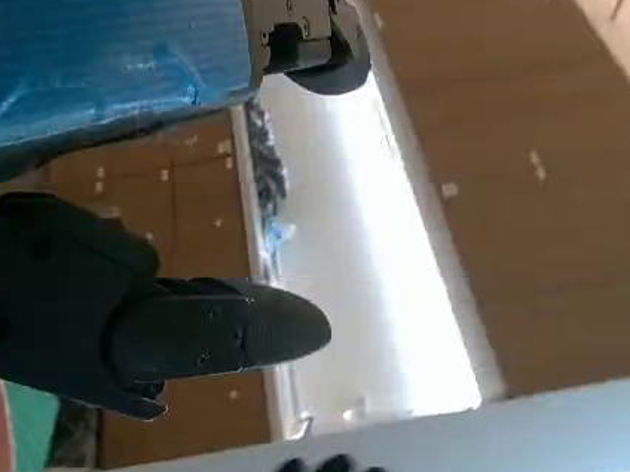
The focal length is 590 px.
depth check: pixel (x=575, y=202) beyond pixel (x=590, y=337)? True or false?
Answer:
True
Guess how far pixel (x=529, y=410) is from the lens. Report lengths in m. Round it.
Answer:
Its depth is about 1.0 meters.
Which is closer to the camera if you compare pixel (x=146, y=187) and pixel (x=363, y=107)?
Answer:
Pixel (x=146, y=187) is nearer.
